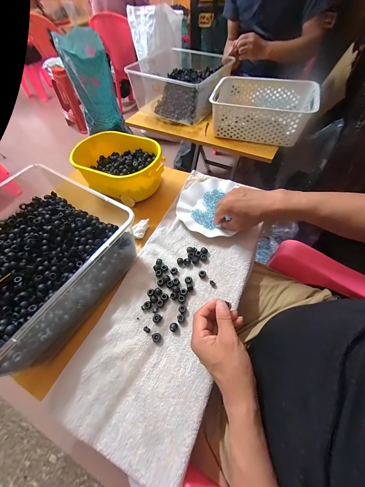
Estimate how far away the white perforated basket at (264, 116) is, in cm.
65.6
